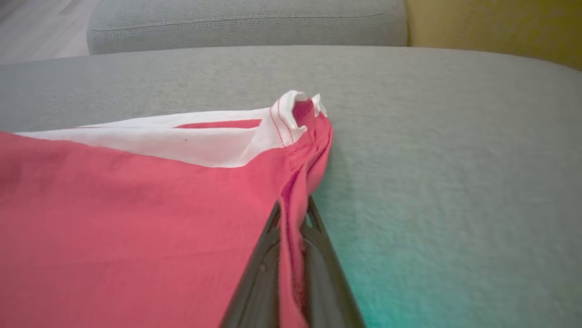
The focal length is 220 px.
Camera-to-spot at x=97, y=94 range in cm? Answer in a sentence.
The z-distance from the camera to the spot at x=97, y=94 is 19.1cm.
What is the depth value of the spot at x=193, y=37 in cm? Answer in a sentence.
Measured from the camera, the spot at x=193, y=37 is 34.4cm away.
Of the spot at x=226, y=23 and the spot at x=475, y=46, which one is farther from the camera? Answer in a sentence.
Between the spot at x=475, y=46 and the spot at x=226, y=23, the more distant from the lens is the spot at x=226, y=23.
